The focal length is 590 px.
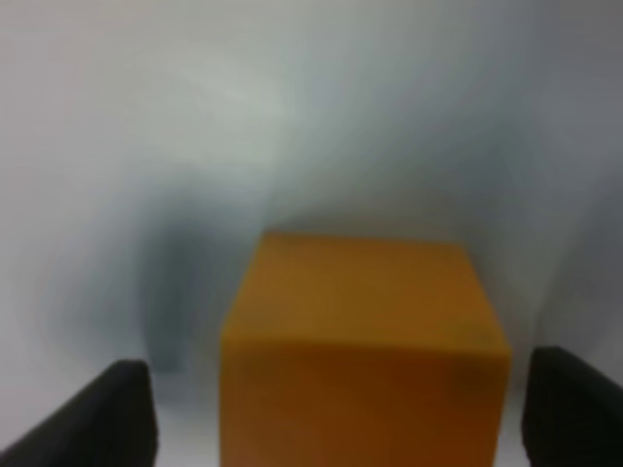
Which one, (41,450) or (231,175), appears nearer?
(41,450)

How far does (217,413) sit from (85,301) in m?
0.037

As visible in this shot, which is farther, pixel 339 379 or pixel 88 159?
pixel 88 159

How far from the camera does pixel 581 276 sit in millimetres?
114

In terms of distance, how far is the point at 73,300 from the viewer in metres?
0.118

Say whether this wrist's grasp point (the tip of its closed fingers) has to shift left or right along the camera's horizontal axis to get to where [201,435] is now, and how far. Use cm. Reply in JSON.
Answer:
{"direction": "left", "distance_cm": 2.7}

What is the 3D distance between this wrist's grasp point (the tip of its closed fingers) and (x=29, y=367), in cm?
6.1

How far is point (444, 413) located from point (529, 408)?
0.037 m

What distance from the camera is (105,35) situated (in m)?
0.103

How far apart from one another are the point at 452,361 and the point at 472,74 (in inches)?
1.93

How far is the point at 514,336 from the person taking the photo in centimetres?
12.0

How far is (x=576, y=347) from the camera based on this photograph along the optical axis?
4.75 inches

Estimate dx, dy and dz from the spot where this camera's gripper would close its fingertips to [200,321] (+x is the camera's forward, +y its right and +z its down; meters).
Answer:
(0.001, -0.026, -0.012)

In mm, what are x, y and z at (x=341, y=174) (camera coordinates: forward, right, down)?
(108, 5, -11)

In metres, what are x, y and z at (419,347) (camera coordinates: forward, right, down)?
(0.086, 0.015, 0.016)

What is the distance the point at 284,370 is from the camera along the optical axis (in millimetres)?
87

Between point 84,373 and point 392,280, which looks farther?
point 84,373

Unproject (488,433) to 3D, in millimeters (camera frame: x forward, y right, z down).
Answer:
(89, 26, 30)

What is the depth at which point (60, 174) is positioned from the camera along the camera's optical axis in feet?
0.361

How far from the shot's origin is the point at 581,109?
4.09 inches

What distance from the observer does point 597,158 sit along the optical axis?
0.350 ft

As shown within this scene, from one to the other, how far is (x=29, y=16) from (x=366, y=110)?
0.060m

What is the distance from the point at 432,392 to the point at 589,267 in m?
0.046

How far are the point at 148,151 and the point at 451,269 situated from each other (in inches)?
2.32
